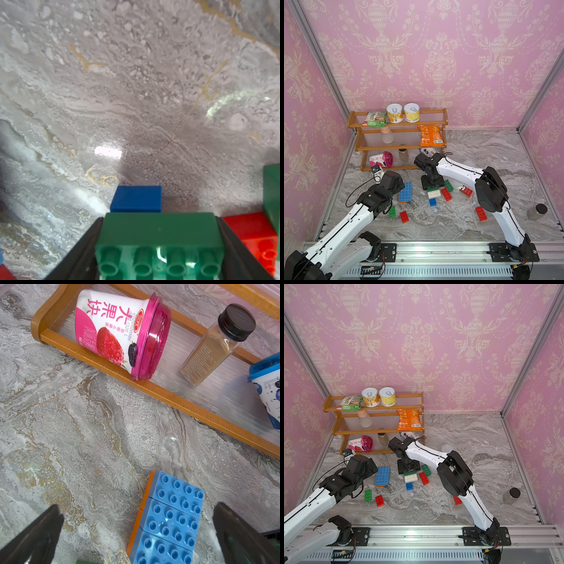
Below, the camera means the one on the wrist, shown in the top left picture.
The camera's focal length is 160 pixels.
gripper line to the small blue brick @ <135, 199>, vertical (wrist cam) ... 0.9 cm up
forward gap from the gripper tips along the gripper's axis to the small blue brick @ <135, 199> ... 1.2 cm
the small blue brick @ <135, 199> L/R of the jaws ... left
